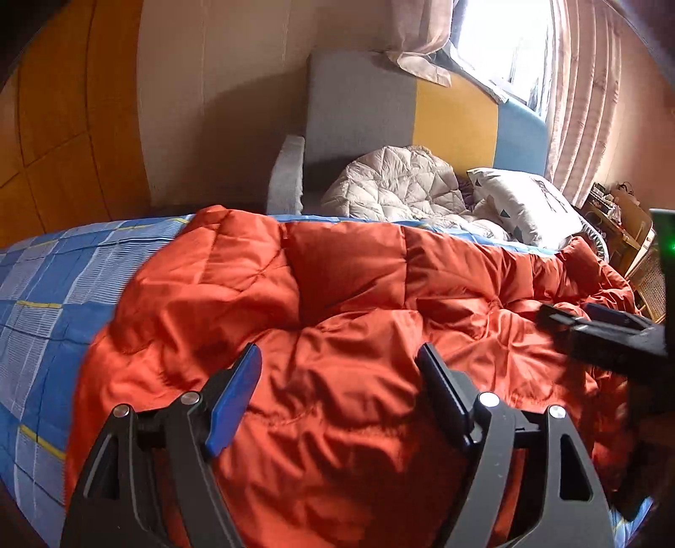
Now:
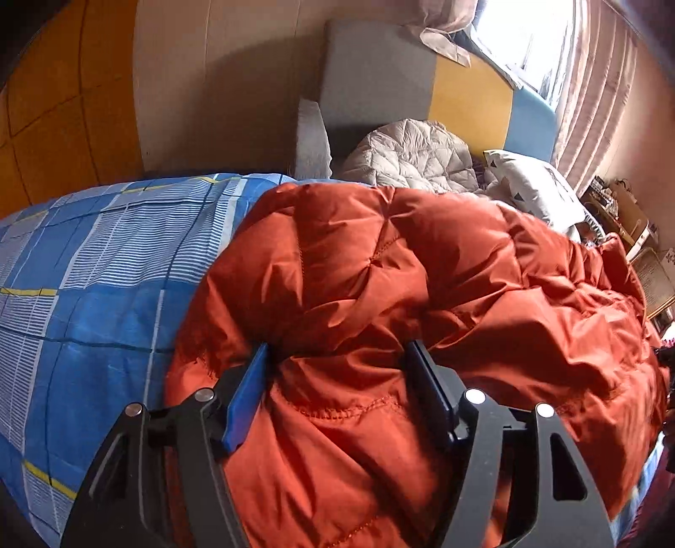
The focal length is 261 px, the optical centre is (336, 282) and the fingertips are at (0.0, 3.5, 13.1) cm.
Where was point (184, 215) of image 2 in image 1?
[157, 251]
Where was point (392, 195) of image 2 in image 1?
[291, 227]
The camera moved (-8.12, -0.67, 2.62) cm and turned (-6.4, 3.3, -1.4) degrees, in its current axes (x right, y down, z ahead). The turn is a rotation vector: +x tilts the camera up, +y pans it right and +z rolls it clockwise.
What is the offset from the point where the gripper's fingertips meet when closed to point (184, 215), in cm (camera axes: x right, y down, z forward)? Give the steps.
Match in image 1: (157, 251)
Lens distortion: too large to triangulate
Depth ≈ 20.7 cm
Right of the camera ≈ -14.1 cm
Down from the camera ≈ -6.2 cm
Offset = (right, down, depth) − fingertips = (-14.1, -6.2, 20.7) − (0.0, 3.5, 13.1) = (-14.1, -9.7, 7.6) cm
Between the fingers? no
